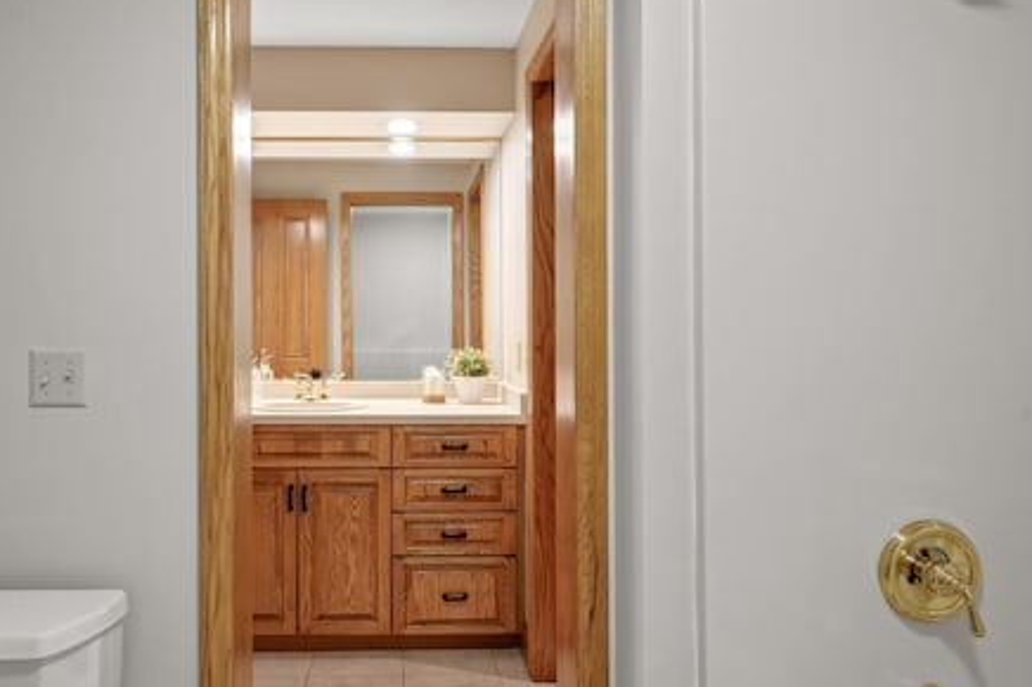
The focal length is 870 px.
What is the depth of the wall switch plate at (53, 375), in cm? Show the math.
Edges: (57, 350), (57, 408)
Actual size ≈ 10.7 cm
Apparent size = 408 − 350 = 58 px
Distance from the camera = focal length × actual size / apparent size = 870 × 10.7 / 58 = 160.5 cm
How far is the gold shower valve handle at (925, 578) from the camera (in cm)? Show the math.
Edges: (930, 518), (930, 624)
Actual size ≈ 17.8 cm
Apparent size = 624 − 518 = 106 px
Distance from the camera = focal length × actual size / apparent size = 870 × 17.8 / 106 = 146.1 cm
